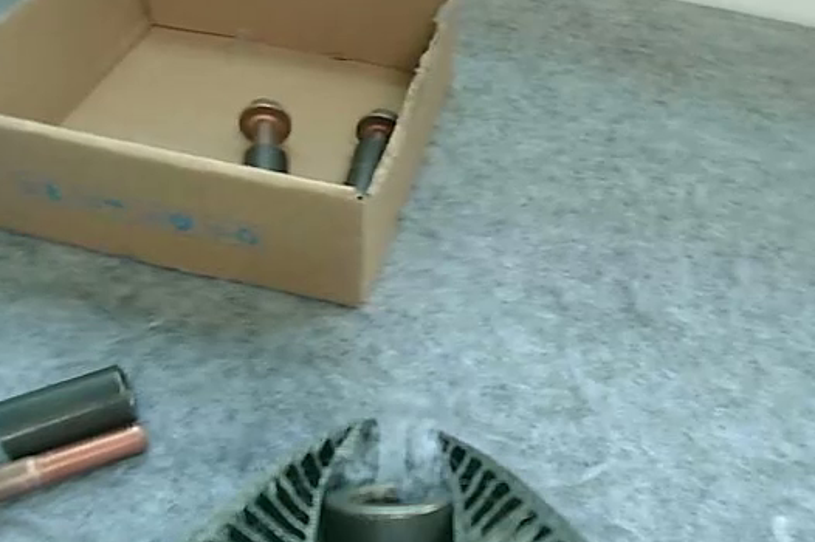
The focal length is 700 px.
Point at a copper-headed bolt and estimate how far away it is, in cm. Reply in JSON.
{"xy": [264, 123], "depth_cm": 27.1}
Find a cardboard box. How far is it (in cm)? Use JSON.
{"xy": [140, 95], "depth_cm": 30.2}
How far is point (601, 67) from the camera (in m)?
0.343
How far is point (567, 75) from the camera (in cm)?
33.7
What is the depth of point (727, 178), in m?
0.294
